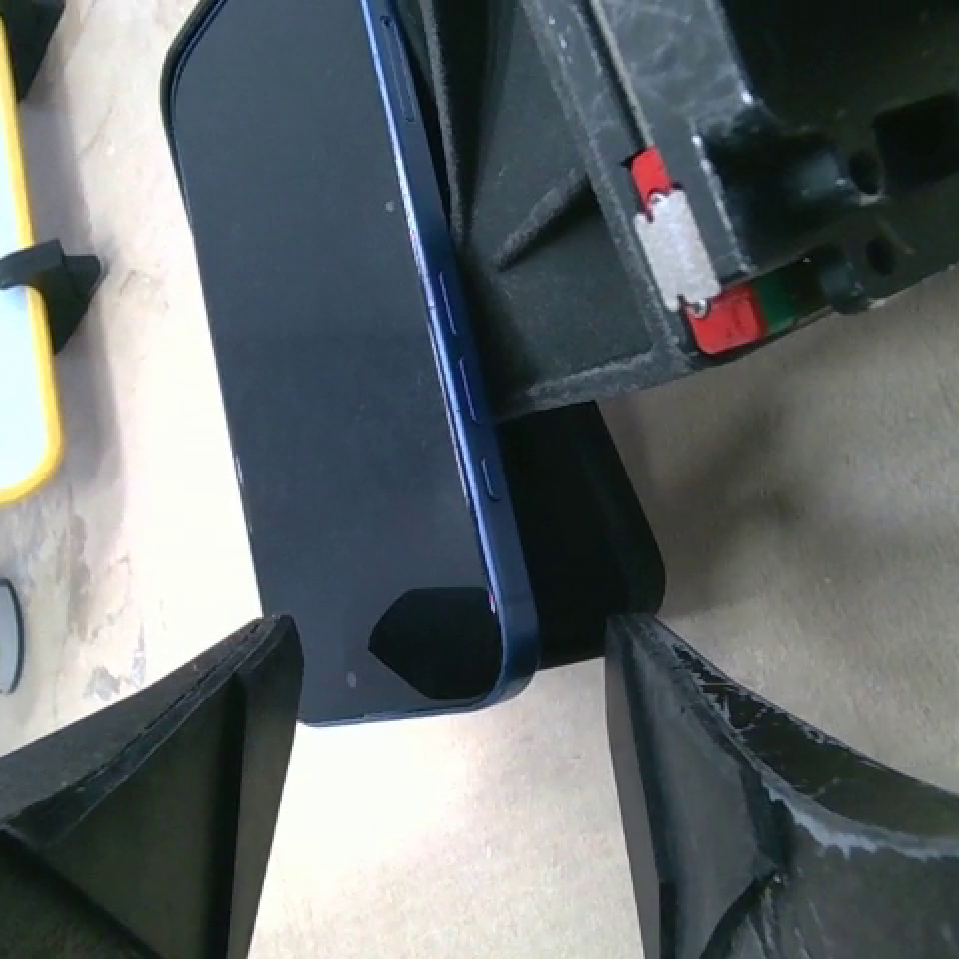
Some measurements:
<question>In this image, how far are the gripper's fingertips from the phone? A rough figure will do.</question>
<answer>1 inch</answer>
